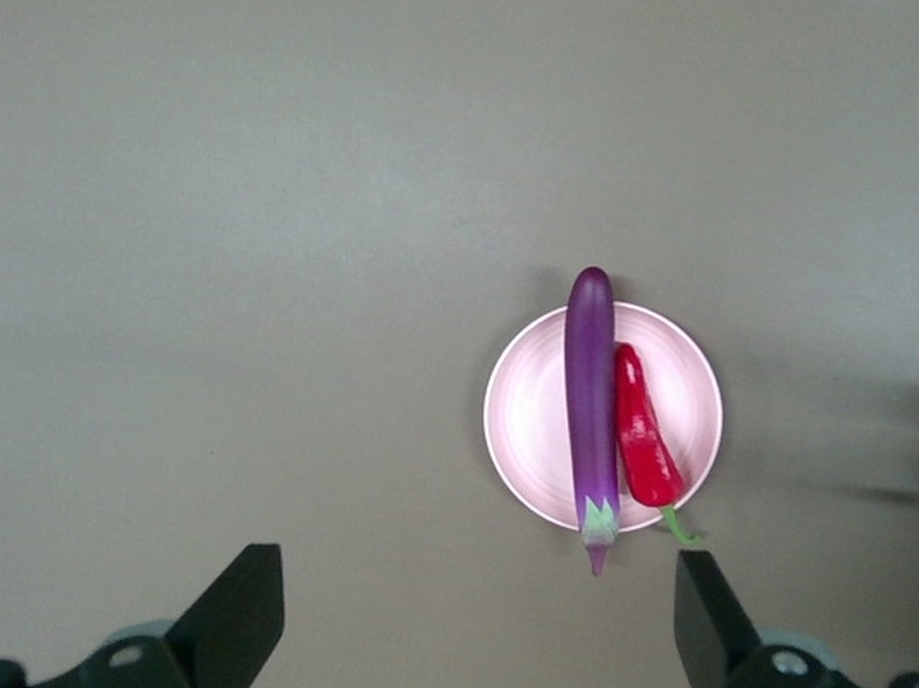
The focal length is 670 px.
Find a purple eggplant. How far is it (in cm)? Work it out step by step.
Pixel: (591, 312)
Edge pixels: (587, 269), (595, 575)
Span in the image = sqrt((595 - 587)**2 + (575 - 269)**2) = 306 px
Real span ~ 25.1 cm
Distance = focal length * real span / span in the image = 670 * 25.1 / 306 = 55.0 cm
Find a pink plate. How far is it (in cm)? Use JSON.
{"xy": [525, 393], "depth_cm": 57.7}
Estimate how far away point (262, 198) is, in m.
0.59
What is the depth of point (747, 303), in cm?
56.5
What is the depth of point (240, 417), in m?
0.61
